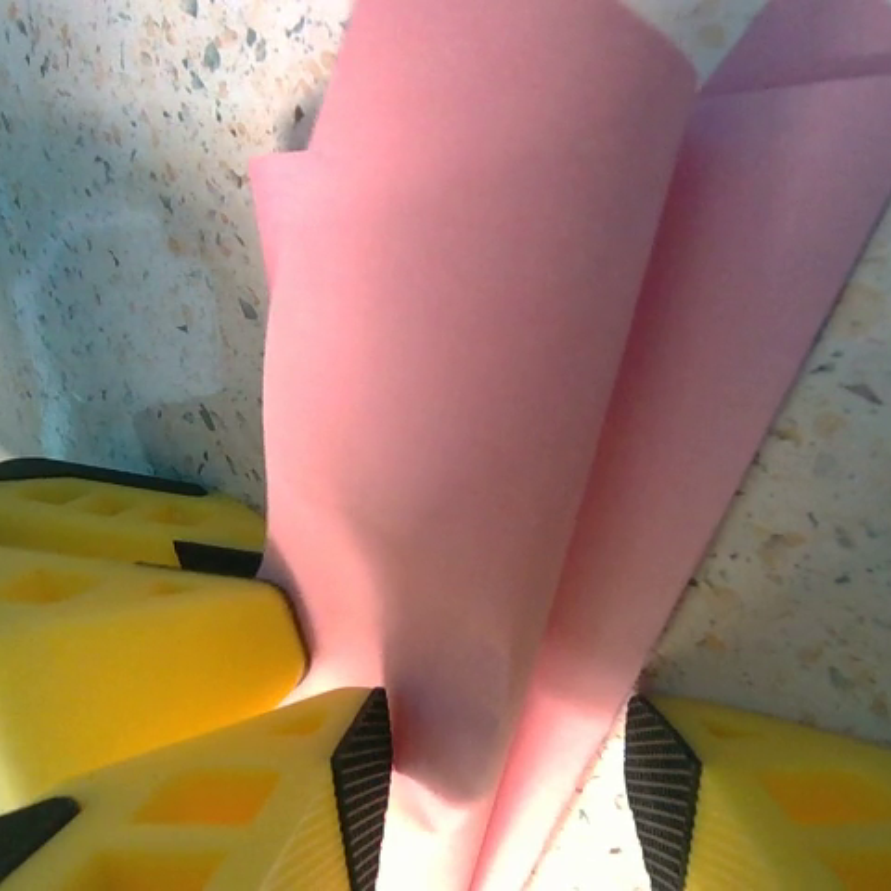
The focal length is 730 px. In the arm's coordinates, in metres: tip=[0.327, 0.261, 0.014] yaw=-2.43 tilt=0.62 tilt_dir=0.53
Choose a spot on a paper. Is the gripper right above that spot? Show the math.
Paper: at (466, 223)
Going straight down, the gripper lands at: (526, 711)
Error right in the picture: about -0.004 m
Error up in the picture: about 0.061 m
Picture right, in the arm's axes = (cos(yaw), sin(yaw)) = (cos(-2.43), sin(-2.43)) = (-0.757, -0.653)
Picture up, in the arm's axes = (-sin(yaw), cos(yaw)) = (0.653, -0.757)
Move = error right * picture right + error up * picture up = -0.004 * (-0.757, -0.653) + 0.061 * (0.653, -0.757) = (0.043, -0.044) m
Target = tip + move = (0.327, 0.261) + (0.043, -0.044) = (0.370, 0.217) m
Distance to move = sqrt(0.043^2 + (-0.044)^2) = 0.062 m
Lined up (within 0.02 m)? 0.062 >= 0.02, so no
